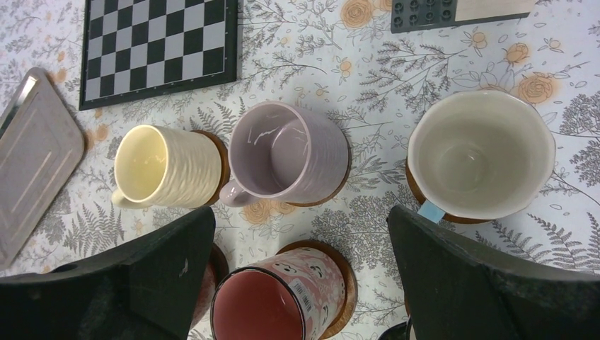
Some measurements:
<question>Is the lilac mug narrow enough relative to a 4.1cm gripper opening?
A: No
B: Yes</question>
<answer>A</answer>
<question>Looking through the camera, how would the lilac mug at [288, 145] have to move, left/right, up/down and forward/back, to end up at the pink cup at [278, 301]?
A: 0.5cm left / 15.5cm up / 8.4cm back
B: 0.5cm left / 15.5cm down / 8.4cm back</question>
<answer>B</answer>
